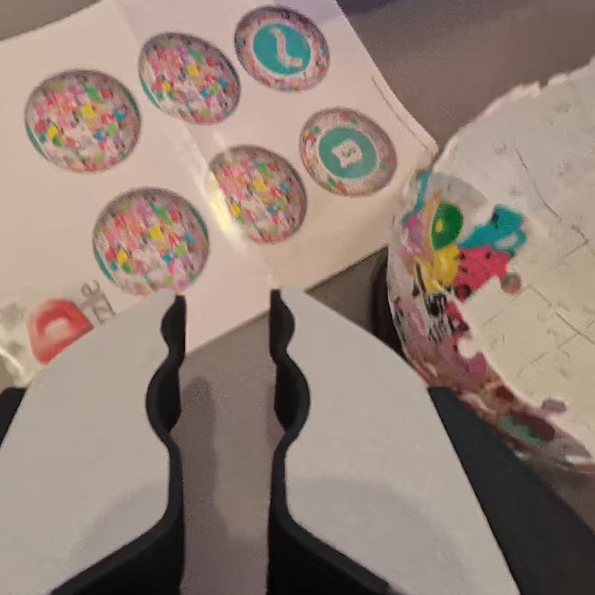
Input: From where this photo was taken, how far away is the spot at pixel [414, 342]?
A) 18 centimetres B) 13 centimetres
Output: A)
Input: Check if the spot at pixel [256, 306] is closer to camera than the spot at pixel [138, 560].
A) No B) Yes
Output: A)
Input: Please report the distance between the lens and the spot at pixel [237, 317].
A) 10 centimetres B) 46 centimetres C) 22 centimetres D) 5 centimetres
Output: C)
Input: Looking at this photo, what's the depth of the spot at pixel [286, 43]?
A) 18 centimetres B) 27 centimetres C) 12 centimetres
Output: B)
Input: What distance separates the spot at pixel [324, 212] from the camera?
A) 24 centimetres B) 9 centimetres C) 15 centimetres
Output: A)
